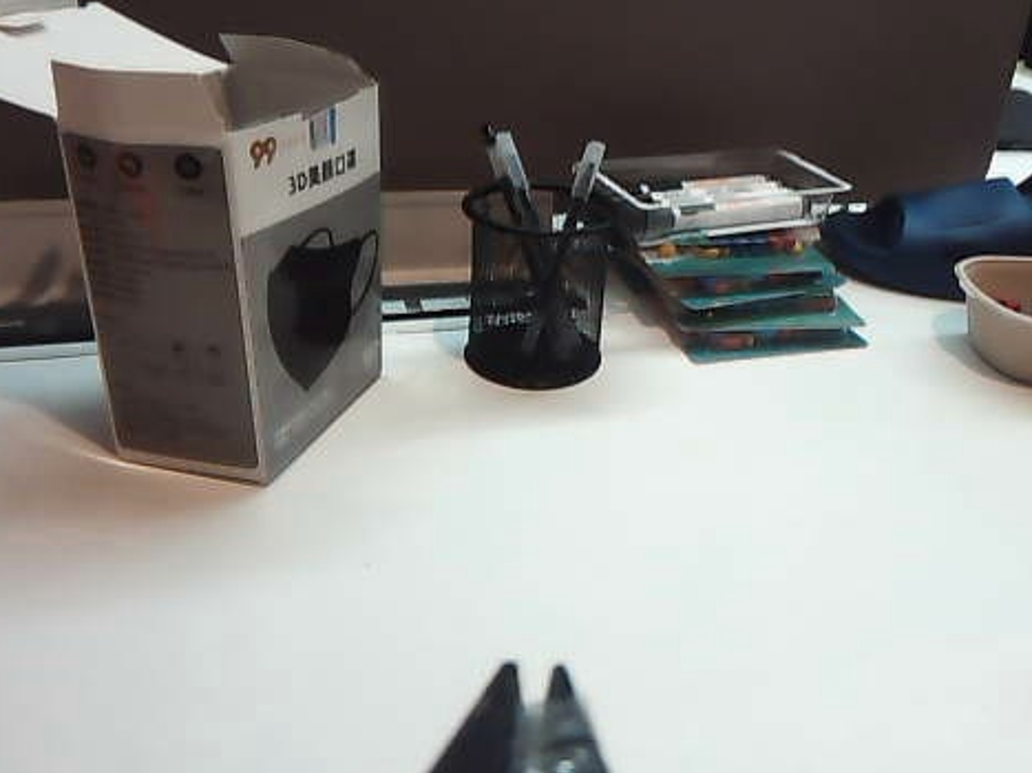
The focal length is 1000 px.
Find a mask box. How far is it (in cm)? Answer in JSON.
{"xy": [224, 177], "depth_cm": 41.6}
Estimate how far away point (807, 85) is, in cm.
81.0
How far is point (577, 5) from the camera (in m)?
0.724
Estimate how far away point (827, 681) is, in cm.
39.1
